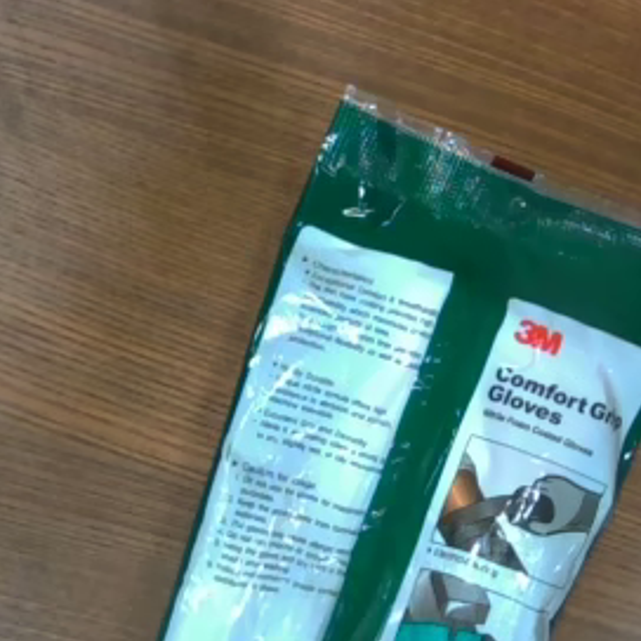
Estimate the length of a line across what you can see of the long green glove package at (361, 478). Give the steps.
Actual size ≈ 12.6 cm
Opposite edges: (230, 424), (580, 569)
Size in pixels = sqrt((580 - 230)^2 + (569 - 424)^2) = 379 px
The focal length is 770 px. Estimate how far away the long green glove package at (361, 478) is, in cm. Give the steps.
Distance from the camera = focal length * actual size / size in pixels = 770 * 12.6 / 379 = 25.6 cm
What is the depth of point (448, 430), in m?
0.249
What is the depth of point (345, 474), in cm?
24.6
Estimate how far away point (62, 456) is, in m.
0.247
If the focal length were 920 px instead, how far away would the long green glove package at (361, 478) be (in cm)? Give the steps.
Distance from the camera = focal length * actual size / size in pixels = 920 * 12.6 / 379 = 30.6 cm
